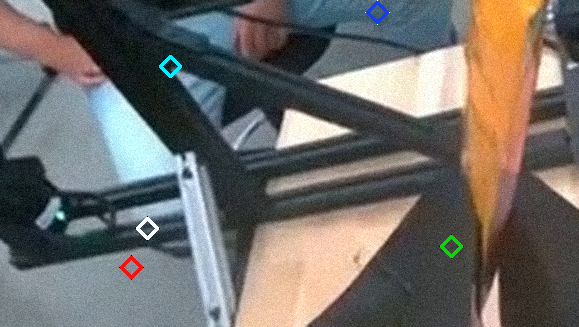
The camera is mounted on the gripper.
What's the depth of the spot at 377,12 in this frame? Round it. The spot at 377,12 sits about 83 cm away.
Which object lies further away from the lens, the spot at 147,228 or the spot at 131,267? The spot at 131,267 is the farther one.
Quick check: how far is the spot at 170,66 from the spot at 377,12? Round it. That's roughly 35 cm.
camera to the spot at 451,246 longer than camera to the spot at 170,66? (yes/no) No
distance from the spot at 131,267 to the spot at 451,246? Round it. ~205 cm
